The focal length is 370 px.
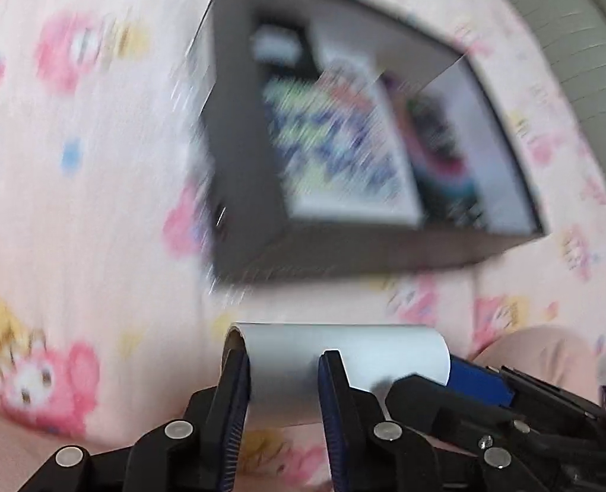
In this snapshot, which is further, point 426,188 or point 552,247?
point 552,247

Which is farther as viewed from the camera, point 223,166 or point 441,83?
point 441,83

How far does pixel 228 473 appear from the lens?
0.223 ft

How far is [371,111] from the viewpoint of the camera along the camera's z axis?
0.313 metres

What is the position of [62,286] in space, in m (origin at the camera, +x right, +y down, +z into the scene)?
(-0.144, 0.023, 0.183)

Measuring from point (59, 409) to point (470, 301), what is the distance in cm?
38.6

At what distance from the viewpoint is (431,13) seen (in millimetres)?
510

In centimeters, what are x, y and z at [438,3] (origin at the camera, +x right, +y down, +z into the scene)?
(25.1, -44.3, 52.4)

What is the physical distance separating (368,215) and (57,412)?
254 millimetres

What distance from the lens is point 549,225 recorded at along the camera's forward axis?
0.409 m

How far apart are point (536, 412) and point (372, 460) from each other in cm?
12.5

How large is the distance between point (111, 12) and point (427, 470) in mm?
362

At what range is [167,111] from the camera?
24.5 centimetres

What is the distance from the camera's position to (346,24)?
1.009 feet

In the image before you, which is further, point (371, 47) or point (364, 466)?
point (371, 47)

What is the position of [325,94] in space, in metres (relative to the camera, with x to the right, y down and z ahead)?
(0.020, -0.128, 0.289)

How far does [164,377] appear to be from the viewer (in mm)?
209

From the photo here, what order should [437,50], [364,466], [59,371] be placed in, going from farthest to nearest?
[437,50], [59,371], [364,466]

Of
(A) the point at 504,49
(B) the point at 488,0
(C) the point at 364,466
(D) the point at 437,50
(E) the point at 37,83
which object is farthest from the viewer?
(B) the point at 488,0

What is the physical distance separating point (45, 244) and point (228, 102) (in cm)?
13.9

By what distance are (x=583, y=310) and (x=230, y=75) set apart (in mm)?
529

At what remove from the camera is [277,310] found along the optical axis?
0.260 meters

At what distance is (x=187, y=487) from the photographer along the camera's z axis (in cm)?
5.9
